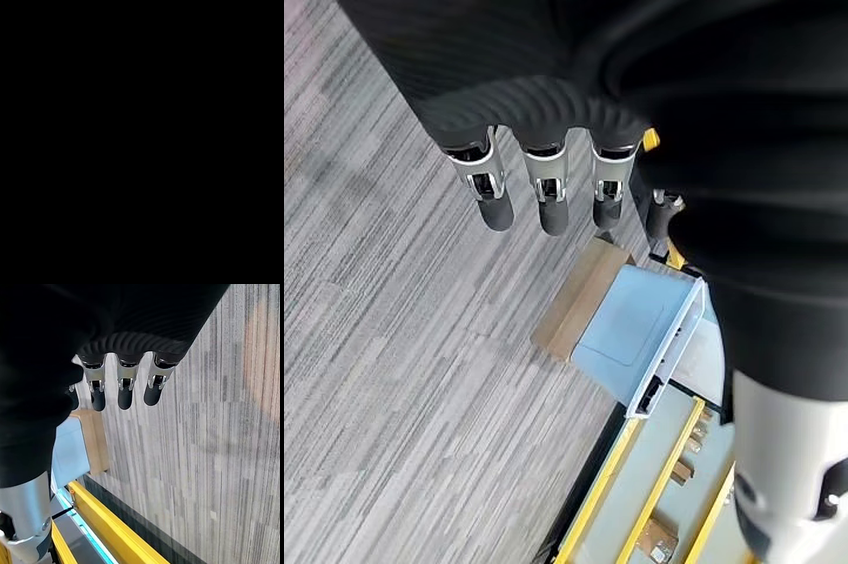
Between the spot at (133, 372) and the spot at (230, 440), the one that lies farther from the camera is the spot at (230, 440).
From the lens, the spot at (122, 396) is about 18 cm away.
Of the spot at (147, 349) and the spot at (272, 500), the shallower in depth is the spot at (147, 349).
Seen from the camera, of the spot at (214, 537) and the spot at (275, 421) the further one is the spot at (214, 537).
